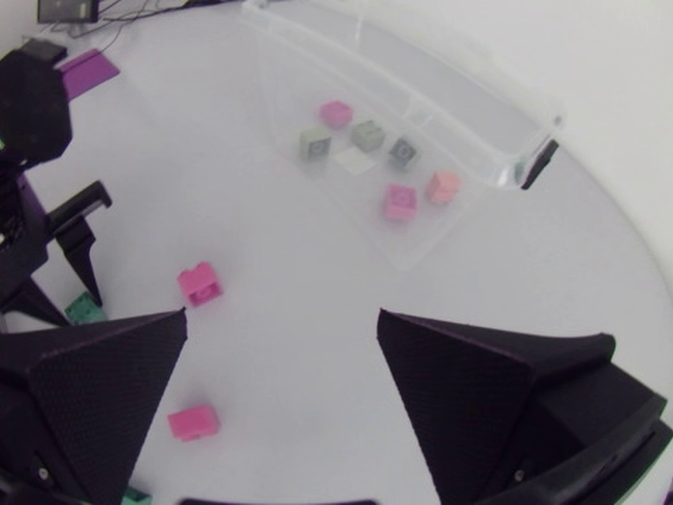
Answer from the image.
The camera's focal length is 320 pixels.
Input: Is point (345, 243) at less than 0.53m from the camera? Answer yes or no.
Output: Yes
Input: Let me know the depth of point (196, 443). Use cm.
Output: 20.4cm
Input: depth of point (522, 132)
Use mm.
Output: 268mm
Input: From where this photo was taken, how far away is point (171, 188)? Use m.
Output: 0.320m
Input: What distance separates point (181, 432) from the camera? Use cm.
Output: 18.1cm
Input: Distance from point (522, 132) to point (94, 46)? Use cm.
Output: 91.3cm
